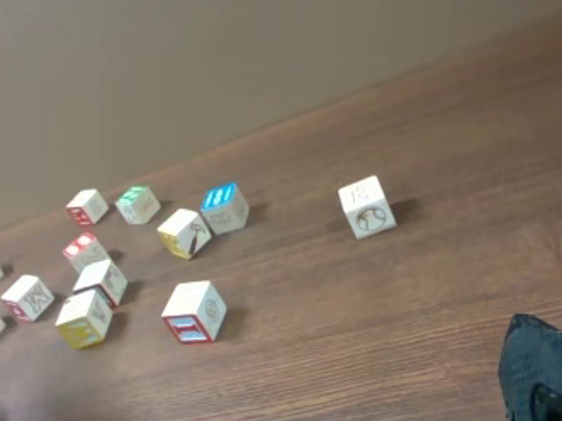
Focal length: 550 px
To bring the shell-and-W cube at <182, 231> horizontally closer to the yellow-faced cube at <84, 318>, is moving it leftward in the image the wrong way?

no

Would the shell-and-W cube at <182, 231> get closer to the centre if the camera's view shifted right?

no

Which side of the photo is the cream cube at <194, 314> not on, left or right?

right

If you walked around to the far side and faced the camera, would the blue-faced cube at <224, 207> be on your right or left relative to the yellow-faced cube at <84, 318>?

left

